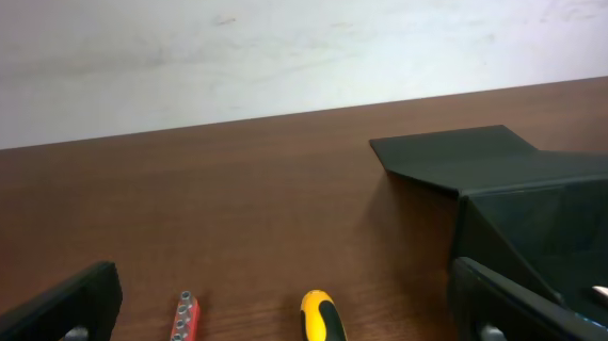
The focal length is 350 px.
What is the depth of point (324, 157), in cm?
49.5
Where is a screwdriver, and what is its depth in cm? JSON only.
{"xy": [323, 320], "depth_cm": 23.9}
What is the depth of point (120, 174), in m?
0.51
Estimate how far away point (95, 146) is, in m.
0.60
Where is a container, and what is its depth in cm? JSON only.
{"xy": [541, 208], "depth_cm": 27.4}
